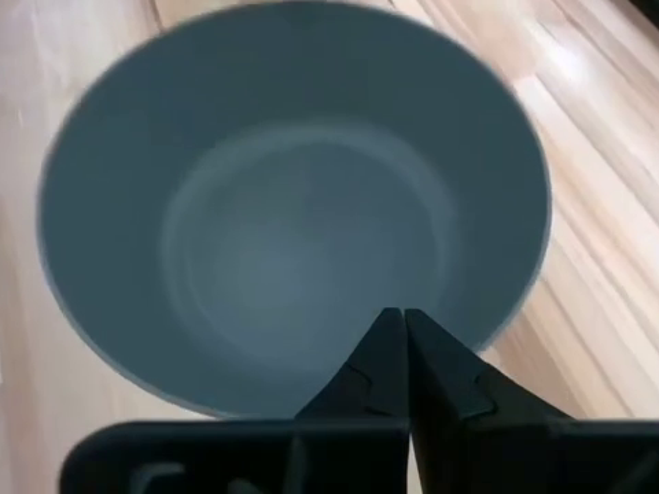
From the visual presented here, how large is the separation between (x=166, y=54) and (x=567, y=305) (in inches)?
9.62

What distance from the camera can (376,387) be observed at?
66 millimetres

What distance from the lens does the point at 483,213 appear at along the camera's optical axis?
172 mm

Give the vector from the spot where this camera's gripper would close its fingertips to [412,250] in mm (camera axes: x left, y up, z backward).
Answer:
(-16, 18, -83)

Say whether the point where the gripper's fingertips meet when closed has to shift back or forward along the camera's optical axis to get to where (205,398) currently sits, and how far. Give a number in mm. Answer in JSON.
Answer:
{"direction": "forward", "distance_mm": 27}

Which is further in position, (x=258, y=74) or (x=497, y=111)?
(x=258, y=74)

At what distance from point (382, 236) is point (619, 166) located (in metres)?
0.216

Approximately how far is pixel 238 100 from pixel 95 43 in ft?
0.758

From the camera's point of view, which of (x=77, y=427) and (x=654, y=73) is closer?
(x=77, y=427)

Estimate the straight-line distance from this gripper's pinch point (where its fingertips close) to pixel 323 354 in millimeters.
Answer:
74

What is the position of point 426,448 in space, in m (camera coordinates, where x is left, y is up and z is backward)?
(-0.018, -0.036, -0.079)

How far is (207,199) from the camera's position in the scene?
0.200 metres

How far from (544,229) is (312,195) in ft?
0.335

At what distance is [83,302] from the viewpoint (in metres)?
0.141

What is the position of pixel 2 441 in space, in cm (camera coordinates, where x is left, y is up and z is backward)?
(16.1, -9.6, -23.2)

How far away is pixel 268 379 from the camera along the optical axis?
0.169m

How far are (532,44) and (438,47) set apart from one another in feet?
0.779

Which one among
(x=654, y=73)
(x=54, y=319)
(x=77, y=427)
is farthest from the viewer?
(x=654, y=73)

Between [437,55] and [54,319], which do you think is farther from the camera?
[54,319]

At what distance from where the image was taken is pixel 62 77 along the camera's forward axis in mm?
341

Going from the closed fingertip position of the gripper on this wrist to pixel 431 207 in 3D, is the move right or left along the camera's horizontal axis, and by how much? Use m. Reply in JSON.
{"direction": "right", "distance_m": 0.025}

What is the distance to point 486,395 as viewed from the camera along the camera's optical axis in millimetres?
63

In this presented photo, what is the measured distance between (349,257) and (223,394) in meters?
0.077

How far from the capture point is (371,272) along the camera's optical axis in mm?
191

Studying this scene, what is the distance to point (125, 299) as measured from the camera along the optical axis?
0.159 m

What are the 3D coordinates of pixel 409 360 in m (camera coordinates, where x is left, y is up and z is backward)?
(-0.015, -0.021, -0.081)

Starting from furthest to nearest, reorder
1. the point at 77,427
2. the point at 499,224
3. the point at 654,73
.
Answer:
1. the point at 654,73
2. the point at 77,427
3. the point at 499,224
